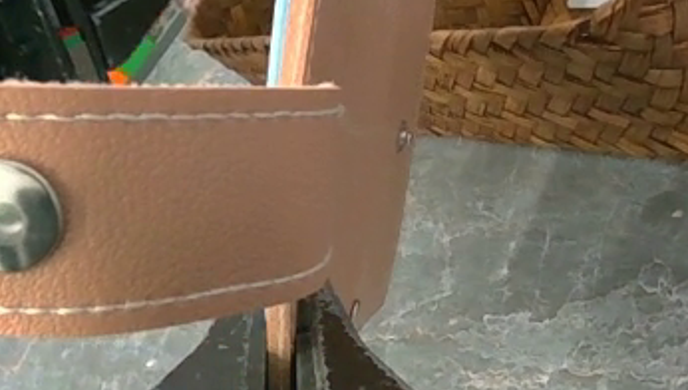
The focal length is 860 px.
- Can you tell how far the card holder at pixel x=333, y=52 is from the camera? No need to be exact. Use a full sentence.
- The z-distance from the camera to the card holder at pixel x=333, y=52 is 4 inches.
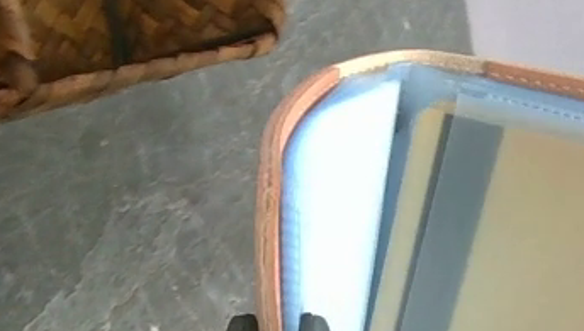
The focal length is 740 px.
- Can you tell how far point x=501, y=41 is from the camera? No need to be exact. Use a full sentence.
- The z-distance from the camera to point x=501, y=41 is 27 inches.
